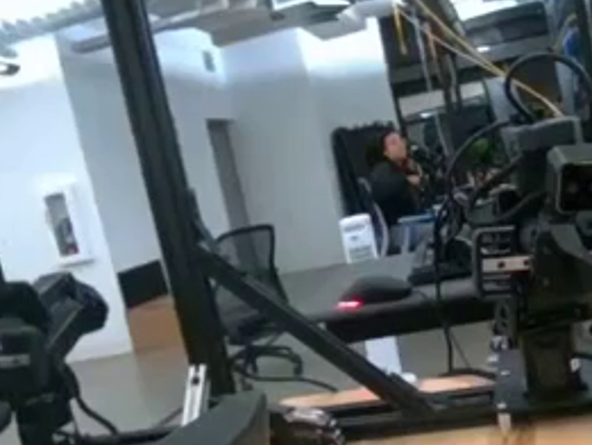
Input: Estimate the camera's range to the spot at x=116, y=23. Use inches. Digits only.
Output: 31.2
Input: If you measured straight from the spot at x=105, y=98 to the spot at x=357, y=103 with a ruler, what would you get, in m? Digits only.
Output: 1.959
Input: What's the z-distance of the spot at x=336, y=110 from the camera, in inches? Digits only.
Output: 222.2
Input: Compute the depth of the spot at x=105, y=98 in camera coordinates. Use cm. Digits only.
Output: 600.0
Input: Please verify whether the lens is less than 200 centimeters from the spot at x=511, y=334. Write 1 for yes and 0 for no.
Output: 1
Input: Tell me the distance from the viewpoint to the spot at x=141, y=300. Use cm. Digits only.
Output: 560.5
